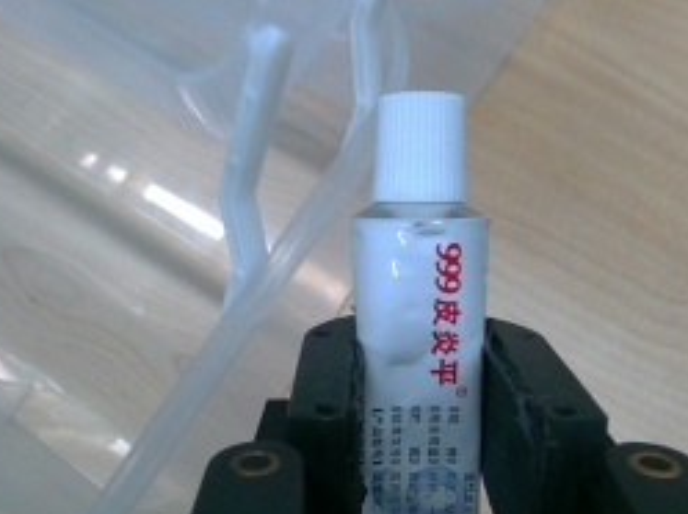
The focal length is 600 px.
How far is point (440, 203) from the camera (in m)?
0.093
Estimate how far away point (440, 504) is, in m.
0.091
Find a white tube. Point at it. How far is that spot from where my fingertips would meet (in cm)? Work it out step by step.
Where the fingertips would meet: at (413, 363), depth ≈ 11.2 cm
White tube: at (418, 371), depth ≈ 9.0 cm
Forward = object depth - fingertip depth = 9.0 - 11.2 = -2.2 cm
Right of the fingertips ≈ -0.1 cm
Down from the fingertips ≈ 0.0 cm
Straight-line distance = √(forward² + right² + down²) = √((-2.2)² + (-0.1)² + 0.0²) = 2.2 cm
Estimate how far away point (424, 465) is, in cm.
9.1
